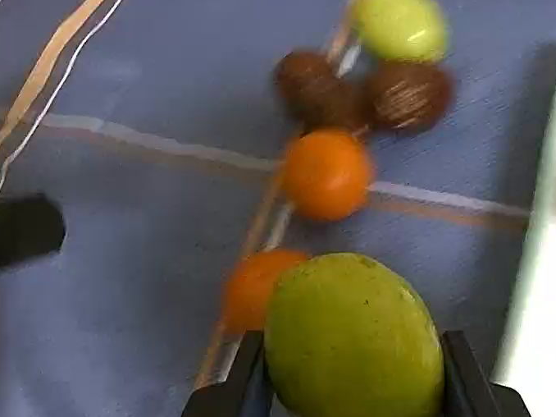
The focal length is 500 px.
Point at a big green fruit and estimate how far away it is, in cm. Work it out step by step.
Position in the image: (353, 356)
Endpoints: (268, 372), (441, 359)
Span in pixels = √((441 − 268)² + (372 − 359)²) = 173 px
Actual span ≈ 3.6 cm
Distance = focal length × actual span / span in pixels = 500 × 3.6 / 173 = 10.4 cm
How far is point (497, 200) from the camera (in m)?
0.193
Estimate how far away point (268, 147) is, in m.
0.228
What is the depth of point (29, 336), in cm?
20.3
